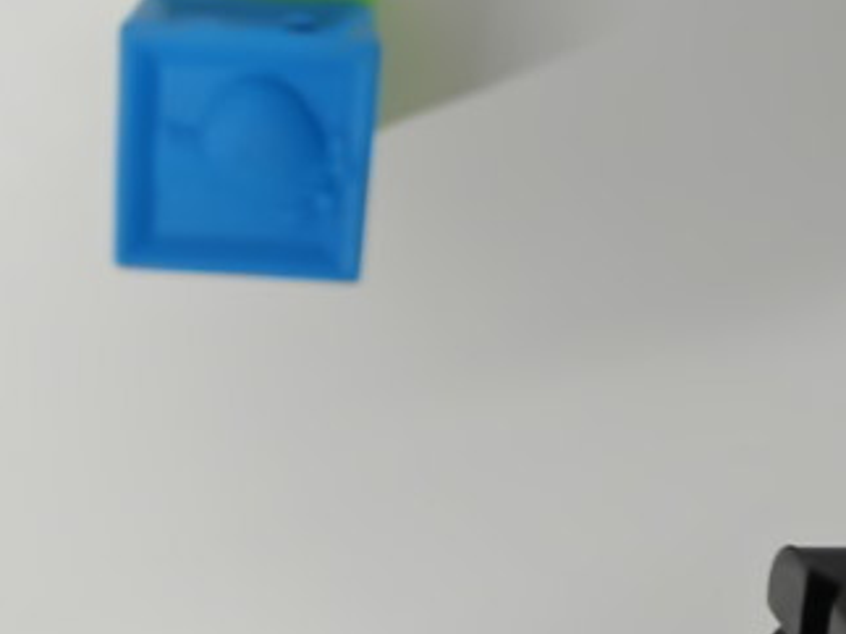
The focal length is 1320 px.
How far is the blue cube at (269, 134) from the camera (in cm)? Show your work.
True size ≈ 5.2 cm
Opposite edges: (121, 125), (369, 141)
Apparent size = √((369 - 121)² + (141 - 125)²) = 249 px
Depth = focal length · true size / apparent size = 1320 · 5.2 / 249 = 27.6 cm
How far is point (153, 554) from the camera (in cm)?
42.2
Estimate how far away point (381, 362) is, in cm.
40.3
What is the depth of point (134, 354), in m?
0.403
